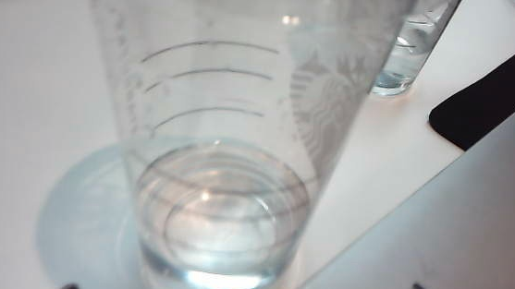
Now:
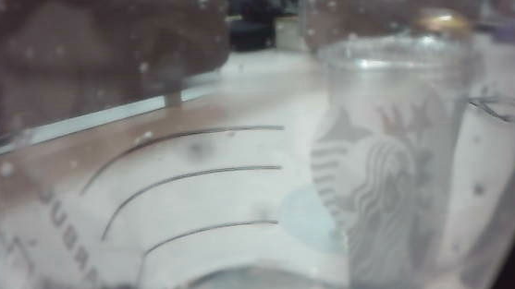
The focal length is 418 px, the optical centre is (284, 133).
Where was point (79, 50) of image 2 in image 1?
out of view
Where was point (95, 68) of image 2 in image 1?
out of view
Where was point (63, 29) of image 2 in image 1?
out of view
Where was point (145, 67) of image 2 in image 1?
out of view
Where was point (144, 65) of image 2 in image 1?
out of view
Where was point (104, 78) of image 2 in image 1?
out of view
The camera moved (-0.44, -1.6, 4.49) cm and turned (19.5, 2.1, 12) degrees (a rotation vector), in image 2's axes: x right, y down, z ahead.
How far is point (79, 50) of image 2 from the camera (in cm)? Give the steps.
In image 1: out of view, so can't triangulate
Estimated depth ≈ 61.6 cm
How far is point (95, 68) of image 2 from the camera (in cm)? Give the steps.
In image 1: out of view, so can't triangulate
Estimated depth ≈ 64.7 cm
